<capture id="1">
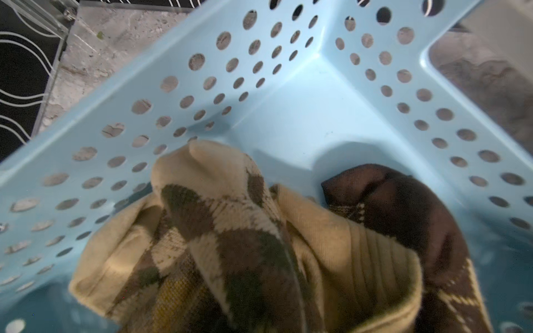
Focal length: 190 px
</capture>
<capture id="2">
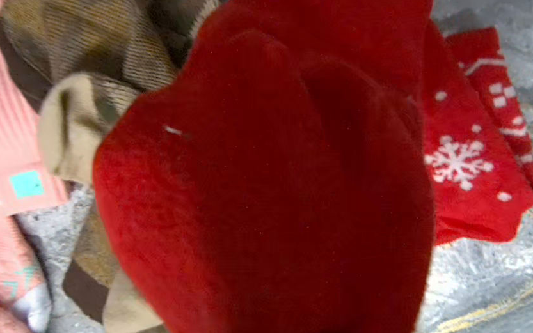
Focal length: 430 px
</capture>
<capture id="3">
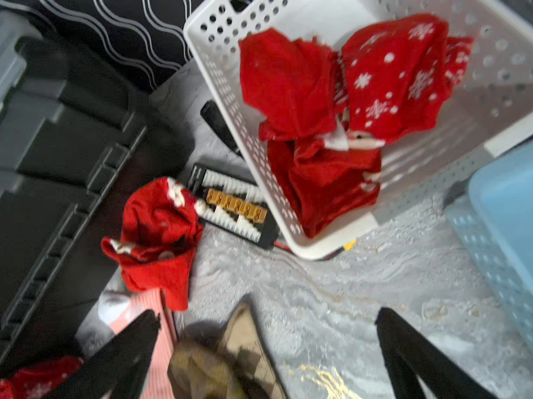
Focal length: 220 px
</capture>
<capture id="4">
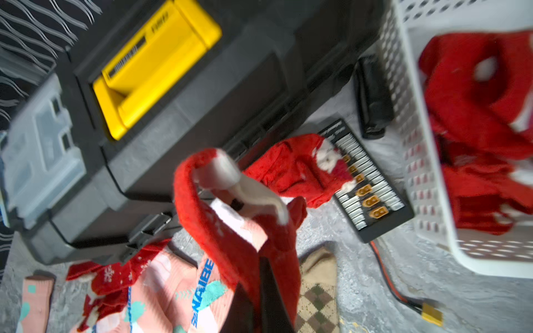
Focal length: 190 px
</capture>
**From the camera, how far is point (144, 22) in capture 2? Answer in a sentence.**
Measured from the camera, point (144, 22) in capture 2 is 19.0 cm away.

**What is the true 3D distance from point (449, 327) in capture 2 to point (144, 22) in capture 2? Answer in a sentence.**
Point (449, 327) in capture 2 and point (144, 22) in capture 2 sit about 19.8 cm from each other.

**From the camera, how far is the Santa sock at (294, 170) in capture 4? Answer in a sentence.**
Along the camera's viewing axis, the Santa sock at (294, 170) in capture 4 is 24.3 cm out.

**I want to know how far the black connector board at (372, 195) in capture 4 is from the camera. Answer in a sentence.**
The z-distance from the camera to the black connector board at (372, 195) in capture 4 is 23.3 cm.

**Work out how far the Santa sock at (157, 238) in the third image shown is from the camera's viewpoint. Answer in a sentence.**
The camera sees the Santa sock at (157, 238) in the third image shown at a depth of 29.0 cm.

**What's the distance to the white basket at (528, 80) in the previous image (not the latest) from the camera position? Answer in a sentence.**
In camera coordinates, the white basket at (528, 80) in the previous image (not the latest) has a depth of 15.0 cm.

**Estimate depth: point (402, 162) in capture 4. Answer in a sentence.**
Seen from the camera, point (402, 162) in capture 4 lies at a depth of 23.5 cm.

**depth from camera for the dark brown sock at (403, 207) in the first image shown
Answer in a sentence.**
The depth at the dark brown sock at (403, 207) in the first image shown is 9.5 cm.

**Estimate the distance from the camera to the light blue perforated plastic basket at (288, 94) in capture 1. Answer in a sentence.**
Looking through the camera, the light blue perforated plastic basket at (288, 94) in capture 1 is about 14.5 cm away.

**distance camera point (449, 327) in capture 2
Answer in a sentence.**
The depth at point (449, 327) in capture 2 is 22.1 cm.

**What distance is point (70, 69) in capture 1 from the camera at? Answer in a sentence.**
The depth at point (70, 69) in capture 1 is 16.6 cm.

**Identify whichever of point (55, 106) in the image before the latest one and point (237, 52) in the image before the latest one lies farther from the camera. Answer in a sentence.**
Comparing point (55, 106) in the image before the latest one with point (237, 52) in the image before the latest one, the object at greater depth is point (237, 52) in the image before the latest one.

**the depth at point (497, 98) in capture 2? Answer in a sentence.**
The distance from the camera to point (497, 98) in capture 2 is 17.5 cm.

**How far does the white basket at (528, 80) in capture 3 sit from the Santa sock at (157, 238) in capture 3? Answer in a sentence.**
The distance of the Santa sock at (157, 238) in capture 3 from the white basket at (528, 80) in capture 3 is about 37.1 cm.

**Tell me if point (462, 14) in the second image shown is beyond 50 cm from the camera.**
No

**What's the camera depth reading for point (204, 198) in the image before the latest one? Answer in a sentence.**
In camera coordinates, point (204, 198) in the image before the latest one has a depth of 29.2 cm.

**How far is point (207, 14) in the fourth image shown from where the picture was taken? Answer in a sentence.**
Relative to the camera, point (207, 14) in the fourth image shown sits at a depth of 15.0 cm.

